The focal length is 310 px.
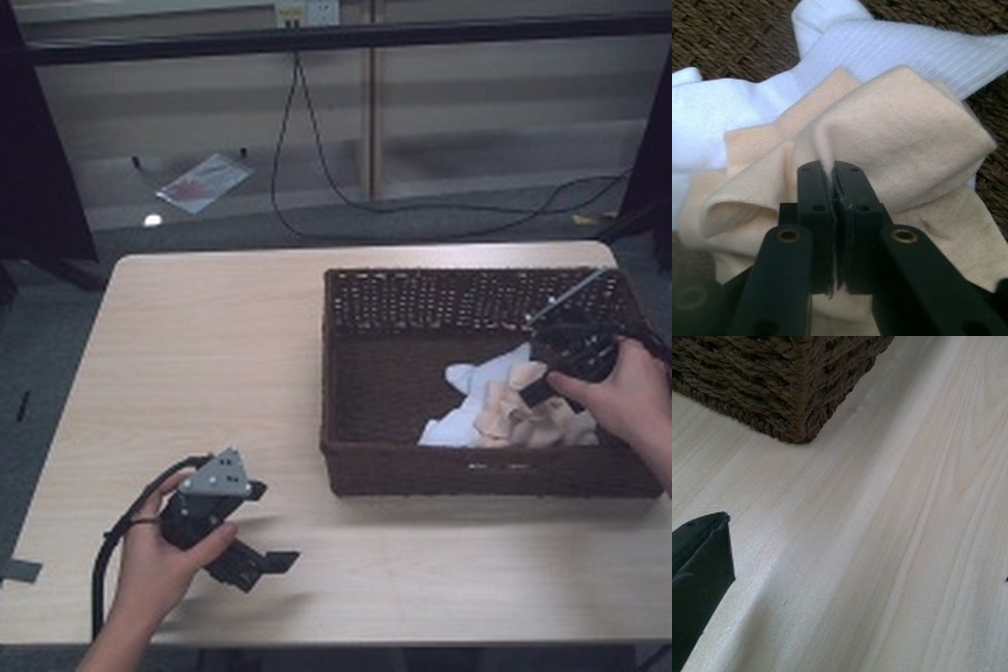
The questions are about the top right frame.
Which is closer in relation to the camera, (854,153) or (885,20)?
(854,153)

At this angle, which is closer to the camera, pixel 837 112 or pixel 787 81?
pixel 837 112

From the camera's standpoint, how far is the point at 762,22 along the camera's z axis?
0.582 ft

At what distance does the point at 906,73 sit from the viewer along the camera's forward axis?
110 millimetres

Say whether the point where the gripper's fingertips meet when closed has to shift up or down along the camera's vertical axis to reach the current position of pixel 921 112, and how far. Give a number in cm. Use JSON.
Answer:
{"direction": "up", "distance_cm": 2.5}

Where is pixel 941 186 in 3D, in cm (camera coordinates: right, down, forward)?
(3.8, 0.7, 12.0)

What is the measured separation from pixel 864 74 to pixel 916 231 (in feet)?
0.296

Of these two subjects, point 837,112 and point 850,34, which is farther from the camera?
point 850,34

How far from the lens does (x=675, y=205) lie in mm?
144

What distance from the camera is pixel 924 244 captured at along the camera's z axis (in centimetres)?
7.1

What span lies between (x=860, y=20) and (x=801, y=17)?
0.118 ft

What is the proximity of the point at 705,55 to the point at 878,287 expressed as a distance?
0.548ft

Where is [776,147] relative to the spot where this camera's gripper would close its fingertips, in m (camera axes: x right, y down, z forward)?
(-0.020, -0.015, 0.010)

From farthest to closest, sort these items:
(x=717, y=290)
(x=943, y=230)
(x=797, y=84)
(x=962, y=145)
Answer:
(x=797, y=84) → (x=943, y=230) → (x=962, y=145) → (x=717, y=290)

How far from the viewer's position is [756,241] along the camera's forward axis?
112 millimetres

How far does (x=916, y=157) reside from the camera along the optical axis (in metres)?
0.110

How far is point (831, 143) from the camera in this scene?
0.364ft

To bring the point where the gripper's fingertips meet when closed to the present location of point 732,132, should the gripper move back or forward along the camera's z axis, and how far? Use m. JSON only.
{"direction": "forward", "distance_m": 0.036}

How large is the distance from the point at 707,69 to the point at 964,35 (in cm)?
13.8

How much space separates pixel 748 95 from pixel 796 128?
4.0 centimetres

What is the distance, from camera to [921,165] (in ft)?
0.363

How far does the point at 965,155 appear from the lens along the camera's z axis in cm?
10.9

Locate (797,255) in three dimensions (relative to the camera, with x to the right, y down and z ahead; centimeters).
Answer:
(-0.9, 1.8, 6.3)

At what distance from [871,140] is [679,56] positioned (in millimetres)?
142

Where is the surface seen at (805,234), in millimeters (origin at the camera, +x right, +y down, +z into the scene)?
(-8, 16, 71)

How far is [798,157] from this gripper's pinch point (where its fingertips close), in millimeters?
16

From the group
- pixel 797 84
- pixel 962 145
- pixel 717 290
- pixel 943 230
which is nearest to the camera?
pixel 717 290
